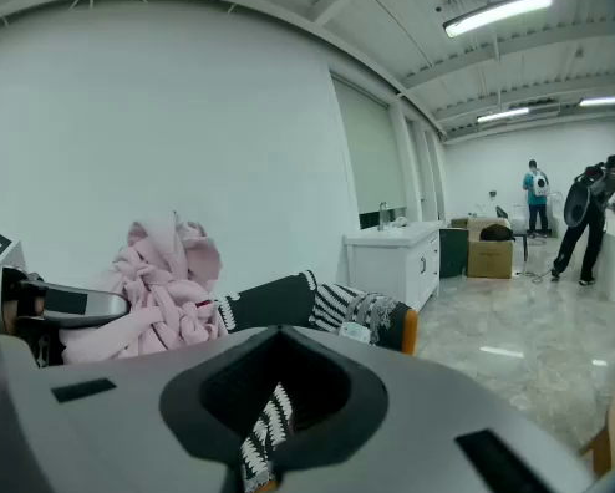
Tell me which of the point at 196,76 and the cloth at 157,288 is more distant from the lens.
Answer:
point at 196,76
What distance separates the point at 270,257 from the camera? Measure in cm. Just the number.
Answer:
104.7
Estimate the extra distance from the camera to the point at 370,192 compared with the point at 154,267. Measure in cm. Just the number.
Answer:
173.9
